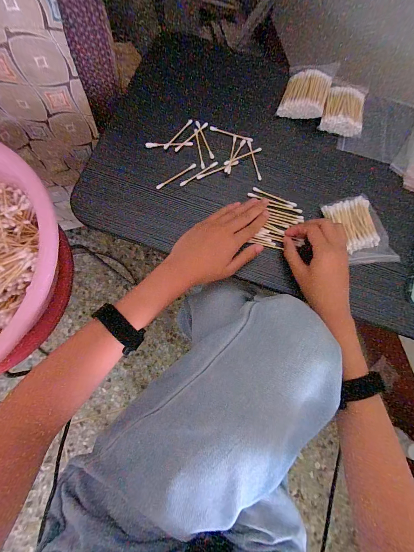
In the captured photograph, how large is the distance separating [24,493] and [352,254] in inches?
17.55

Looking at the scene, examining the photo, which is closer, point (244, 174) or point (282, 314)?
point (282, 314)

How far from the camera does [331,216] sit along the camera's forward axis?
0.357m

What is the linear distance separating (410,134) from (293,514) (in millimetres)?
579

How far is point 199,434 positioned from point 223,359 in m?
0.079

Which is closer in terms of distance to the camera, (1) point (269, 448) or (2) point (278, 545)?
(1) point (269, 448)

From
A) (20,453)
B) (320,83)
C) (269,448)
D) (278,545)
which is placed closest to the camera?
(20,453)

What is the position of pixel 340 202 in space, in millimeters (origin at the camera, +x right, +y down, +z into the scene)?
(193, -107, 361)

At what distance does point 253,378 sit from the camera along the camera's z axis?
25.4 centimetres

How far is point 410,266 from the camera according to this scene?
0.355 meters

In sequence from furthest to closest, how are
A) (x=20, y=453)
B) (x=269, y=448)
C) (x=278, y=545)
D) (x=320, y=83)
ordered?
(x=320, y=83) → (x=278, y=545) → (x=269, y=448) → (x=20, y=453)

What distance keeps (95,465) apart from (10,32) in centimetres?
53.7

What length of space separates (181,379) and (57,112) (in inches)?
17.69

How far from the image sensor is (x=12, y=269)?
30.8 cm

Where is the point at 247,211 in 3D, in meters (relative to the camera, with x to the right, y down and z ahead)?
(0.057, -0.089, 0.345)

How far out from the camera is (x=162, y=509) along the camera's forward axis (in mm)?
257

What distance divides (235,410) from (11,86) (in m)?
0.511

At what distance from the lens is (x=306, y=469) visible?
0.715m

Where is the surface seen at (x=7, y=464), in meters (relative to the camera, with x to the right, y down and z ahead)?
(-0.172, 0.163, 0.214)

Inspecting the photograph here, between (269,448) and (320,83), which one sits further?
(320,83)

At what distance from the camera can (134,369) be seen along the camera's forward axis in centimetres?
77.0

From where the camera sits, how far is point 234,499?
0.849 feet

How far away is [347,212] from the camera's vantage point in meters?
0.356
